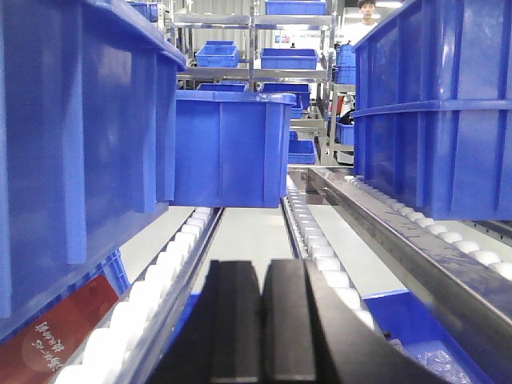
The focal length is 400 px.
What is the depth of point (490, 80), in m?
0.55
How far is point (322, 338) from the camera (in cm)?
7.9
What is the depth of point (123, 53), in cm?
28.6
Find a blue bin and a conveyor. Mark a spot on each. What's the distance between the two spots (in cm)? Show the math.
Blue bin: pixel (235, 132), depth ≈ 57.4 cm
Conveyor: pixel (465, 294), depth ≈ 26.6 cm
Gap in the image plane ≈ 22.2 cm
Depth gap = 57.4 - 26.6 = 30.8 cm
Straight-line distance = √(gap in the image plane² + depth gap²) = √(22.2² + 30.8²) = 38.0 cm
